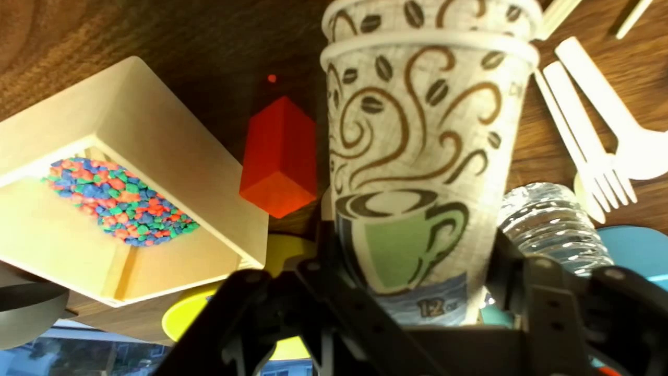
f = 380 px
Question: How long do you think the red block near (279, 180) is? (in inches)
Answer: Maybe 2.6 in.

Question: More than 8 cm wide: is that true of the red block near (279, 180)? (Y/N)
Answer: N

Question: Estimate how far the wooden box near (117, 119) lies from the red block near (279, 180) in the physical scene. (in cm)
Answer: Close to 7.5 cm.

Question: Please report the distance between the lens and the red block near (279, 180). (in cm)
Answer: Depth: 18.0 cm.

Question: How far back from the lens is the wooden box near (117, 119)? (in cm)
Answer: 16.8 cm or so.

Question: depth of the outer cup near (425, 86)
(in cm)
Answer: It's roughly 11.2 cm from the lens.

